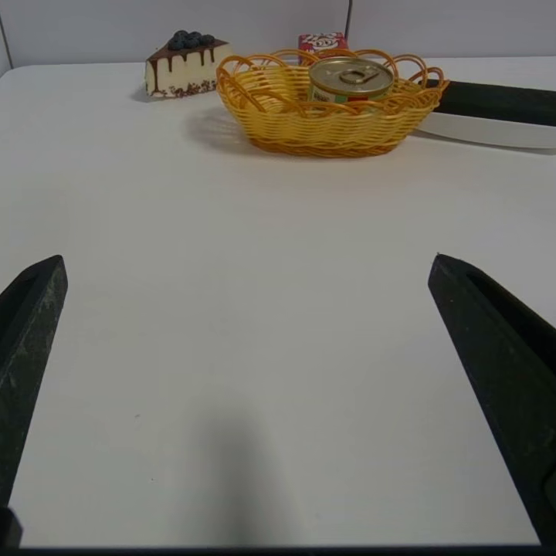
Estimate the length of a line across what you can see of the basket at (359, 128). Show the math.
Physical span ≈ 16.4 cm
Edges: (224, 103), (438, 103)
Span in pixels = 438 - 224 = 214 px
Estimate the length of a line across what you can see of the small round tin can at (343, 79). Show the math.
Physical span ≈ 6.3 cm
Edges: (311, 79), (393, 79)
Span in pixels = 393 - 311 = 82 px
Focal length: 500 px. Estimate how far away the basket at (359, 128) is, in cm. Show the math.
Depth = focal length × physical span / span in pixels = 500 × 16.4 / 214 = 38.3 cm
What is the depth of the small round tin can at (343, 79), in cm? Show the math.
Depth = focal length × physical span / span in pixels = 500 × 6.3 / 82 = 38.4 cm
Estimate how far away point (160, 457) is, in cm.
21.5
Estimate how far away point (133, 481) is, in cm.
20.7
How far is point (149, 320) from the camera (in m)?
0.276
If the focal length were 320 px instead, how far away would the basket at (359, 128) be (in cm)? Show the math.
Depth = focal length × physical span / span in pixels = 320 × 16.4 / 214 = 24.5 cm
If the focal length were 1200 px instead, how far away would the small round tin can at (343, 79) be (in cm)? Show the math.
Depth = focal length × physical span / span in pixels = 1200 × 6.3 / 82 = 92.2 cm
